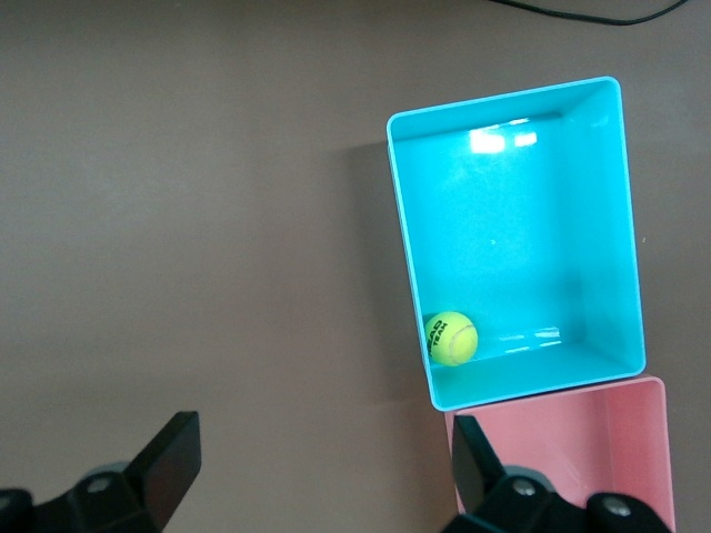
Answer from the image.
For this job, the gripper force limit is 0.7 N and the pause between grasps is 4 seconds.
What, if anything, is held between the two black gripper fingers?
Nothing is held between the gripper fingers.
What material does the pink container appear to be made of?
The pink container appears to be made of plastic.
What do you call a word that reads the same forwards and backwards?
A palindrome
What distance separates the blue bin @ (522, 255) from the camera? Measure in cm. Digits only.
55.0
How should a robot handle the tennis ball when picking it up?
Close the fingers evenly around its middle with a gentle but firm grip so it doesn't roll away.
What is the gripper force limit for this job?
The gripper force limit is 0.7 N.
